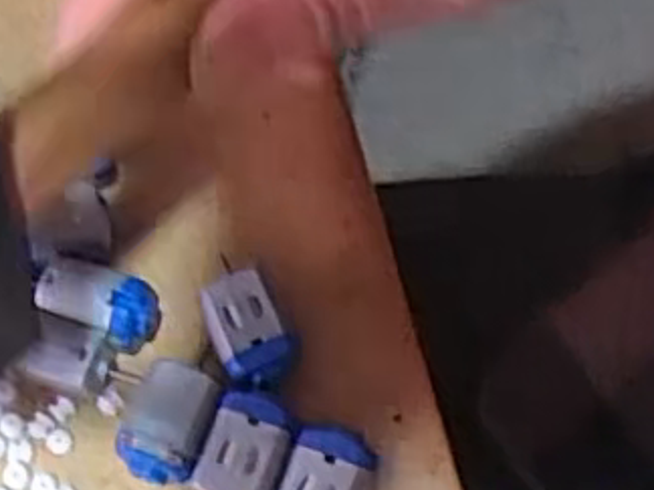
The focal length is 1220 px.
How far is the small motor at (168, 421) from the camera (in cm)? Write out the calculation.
Edge pixels: (185, 362), (141, 479)
Physical span ~ 2.9 cm
Span in pixels = sqrt((185 - 141)**2 + (479 - 362)**2) = 125 px
Depth = focal length * physical span / span in pixels = 1220 * 2.9 / 125 = 28.3 cm
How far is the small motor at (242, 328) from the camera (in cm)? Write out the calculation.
Edge pixels: (220, 275), (277, 390)
Physical span ~ 3.1 cm
Span in pixels = sqrt((277 - 220)**2 + (390 - 275)**2) = 128 px
Depth = focal length * physical span / span in pixels = 1220 * 3.1 / 128 = 29.5 cm
